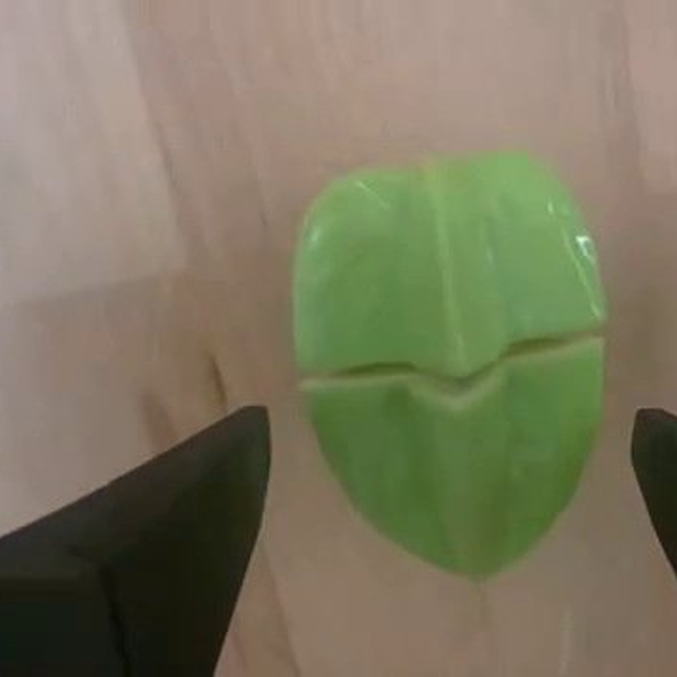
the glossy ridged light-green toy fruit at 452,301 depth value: 3.6 inches
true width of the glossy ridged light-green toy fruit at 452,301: 1.9 inches
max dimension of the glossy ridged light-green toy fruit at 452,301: 2.7 inches
